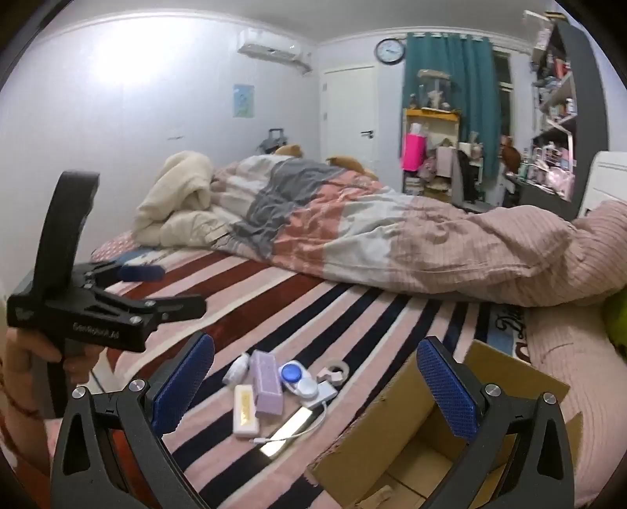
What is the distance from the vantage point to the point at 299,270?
61.5cm

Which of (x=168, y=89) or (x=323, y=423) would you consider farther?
(x=168, y=89)

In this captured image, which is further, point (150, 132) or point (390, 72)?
point (390, 72)

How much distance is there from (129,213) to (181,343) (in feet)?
6.72

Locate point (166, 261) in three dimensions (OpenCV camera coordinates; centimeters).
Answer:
(-45.3, -1.7, 64.9)

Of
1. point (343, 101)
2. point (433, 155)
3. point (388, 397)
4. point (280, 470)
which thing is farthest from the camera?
point (343, 101)

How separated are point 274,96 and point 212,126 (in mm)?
924

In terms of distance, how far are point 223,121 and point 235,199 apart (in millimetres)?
1985

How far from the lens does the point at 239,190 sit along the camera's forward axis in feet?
2.51

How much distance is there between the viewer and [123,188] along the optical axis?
157.9 centimetres

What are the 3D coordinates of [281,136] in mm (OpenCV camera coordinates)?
(-363, -1503, 2460)

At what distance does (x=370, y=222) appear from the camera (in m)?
0.56

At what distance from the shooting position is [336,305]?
507mm

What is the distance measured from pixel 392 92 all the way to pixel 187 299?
3.25 meters

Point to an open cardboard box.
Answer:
(412, 443)

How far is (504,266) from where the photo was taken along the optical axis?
0.35 meters

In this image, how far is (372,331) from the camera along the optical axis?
43.5 cm

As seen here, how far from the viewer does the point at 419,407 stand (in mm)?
179
